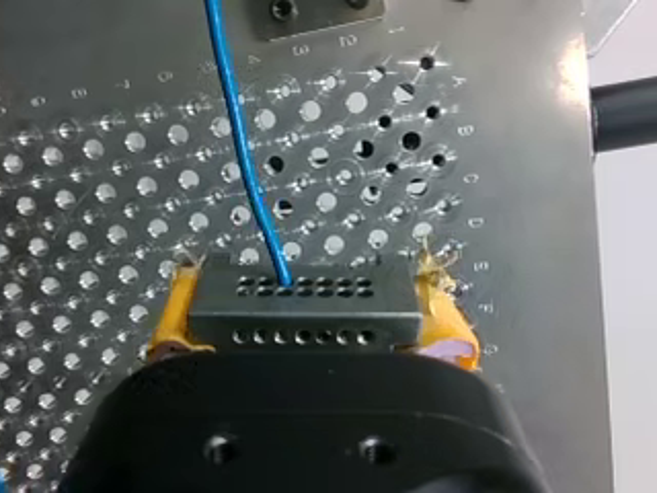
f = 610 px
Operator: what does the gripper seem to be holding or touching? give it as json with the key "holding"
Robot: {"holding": "grey metal block with rows of holes"}
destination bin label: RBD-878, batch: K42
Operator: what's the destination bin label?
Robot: RBD-878
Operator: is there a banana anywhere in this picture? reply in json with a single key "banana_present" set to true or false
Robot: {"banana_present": false}
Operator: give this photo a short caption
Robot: blue cable over a perforated metal board
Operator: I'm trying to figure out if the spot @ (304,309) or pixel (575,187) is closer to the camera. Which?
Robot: The spot @ (304,309)
